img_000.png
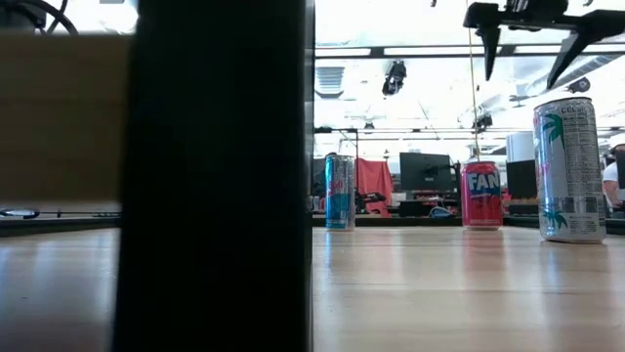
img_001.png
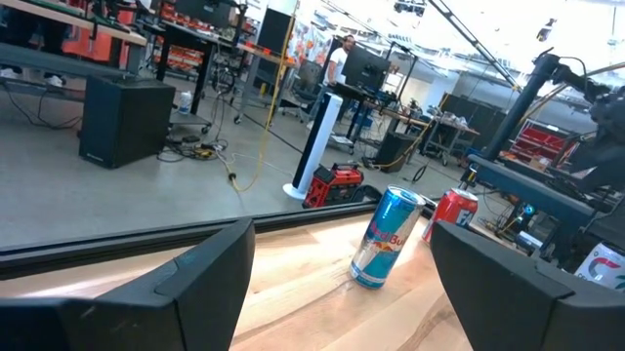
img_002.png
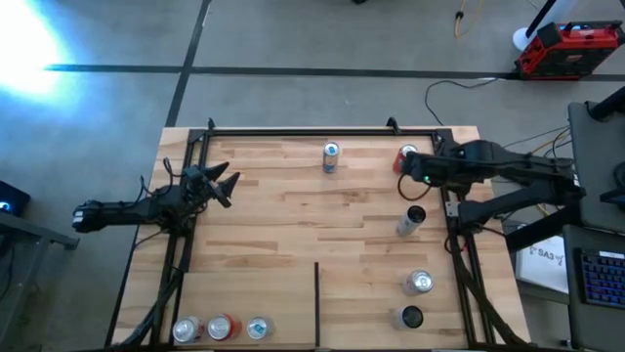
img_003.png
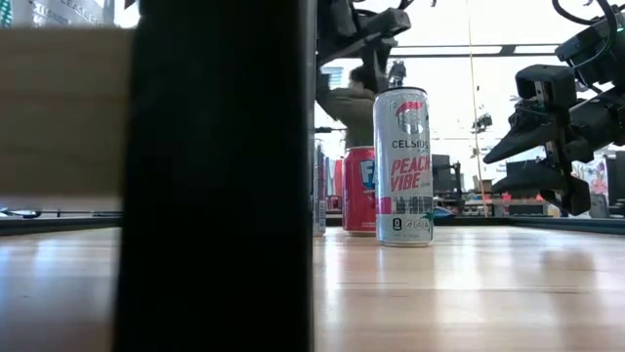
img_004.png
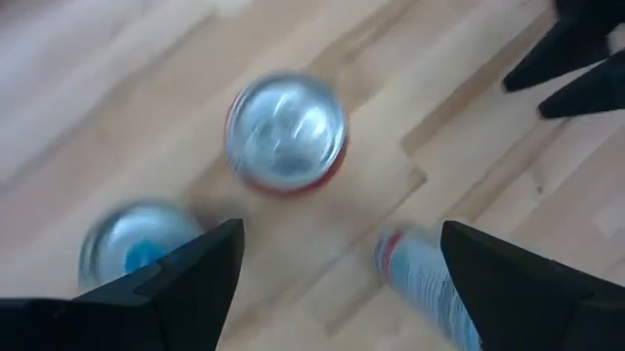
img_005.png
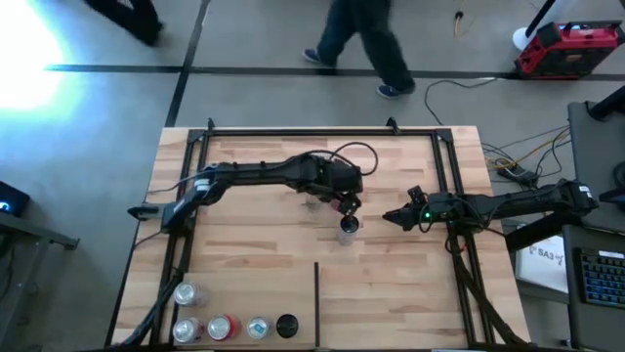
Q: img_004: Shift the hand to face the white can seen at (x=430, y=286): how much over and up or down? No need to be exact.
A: right 5 cm, down 5 cm
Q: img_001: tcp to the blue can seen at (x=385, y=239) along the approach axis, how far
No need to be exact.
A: around 25 cm
